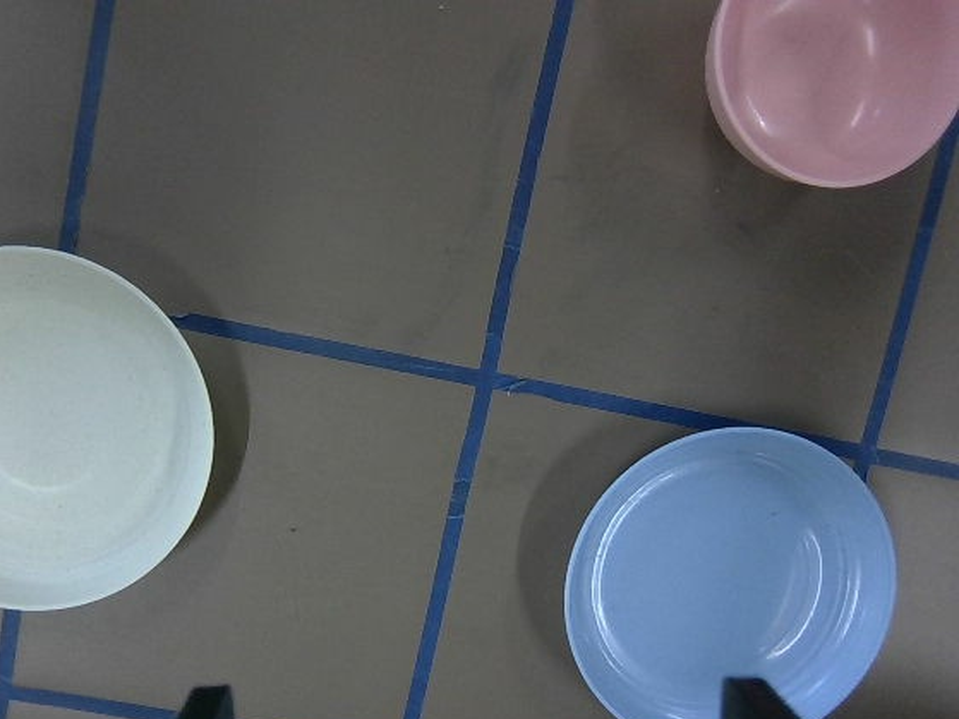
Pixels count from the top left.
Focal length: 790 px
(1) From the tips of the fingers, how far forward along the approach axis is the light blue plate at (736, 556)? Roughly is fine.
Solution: 323 mm
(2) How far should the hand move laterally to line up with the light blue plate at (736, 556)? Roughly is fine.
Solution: right by 186 mm
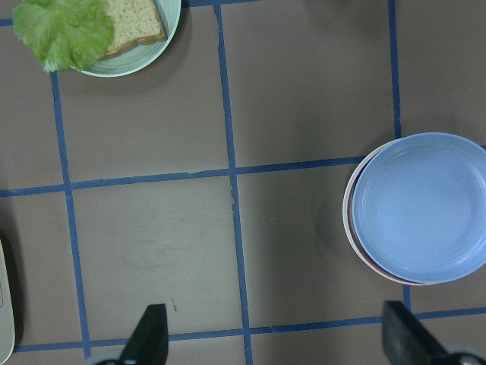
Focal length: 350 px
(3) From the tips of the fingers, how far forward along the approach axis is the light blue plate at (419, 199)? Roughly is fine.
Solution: 347 mm
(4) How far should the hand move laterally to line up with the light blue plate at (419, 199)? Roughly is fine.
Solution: right by 239 mm
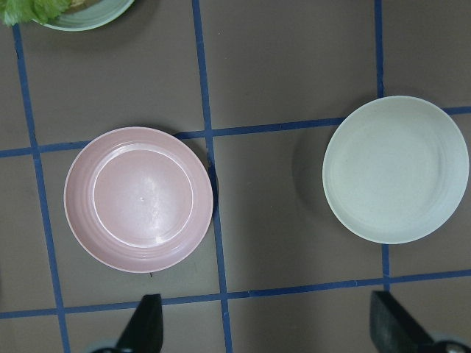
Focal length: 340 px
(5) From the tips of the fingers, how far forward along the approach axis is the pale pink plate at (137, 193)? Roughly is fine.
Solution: 327 mm
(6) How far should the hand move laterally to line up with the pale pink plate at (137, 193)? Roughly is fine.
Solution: left by 155 mm
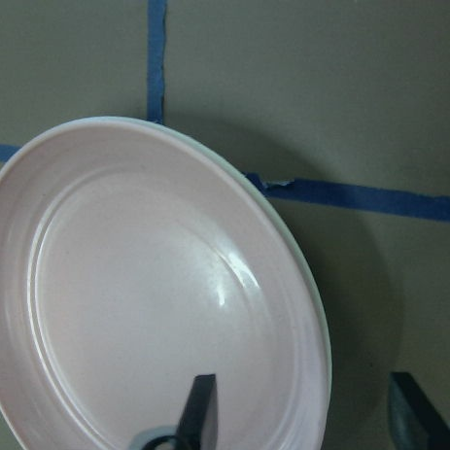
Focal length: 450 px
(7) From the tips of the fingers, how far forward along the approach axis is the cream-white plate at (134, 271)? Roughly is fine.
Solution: 81 mm
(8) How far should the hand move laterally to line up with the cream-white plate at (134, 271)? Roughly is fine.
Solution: left by 82 mm
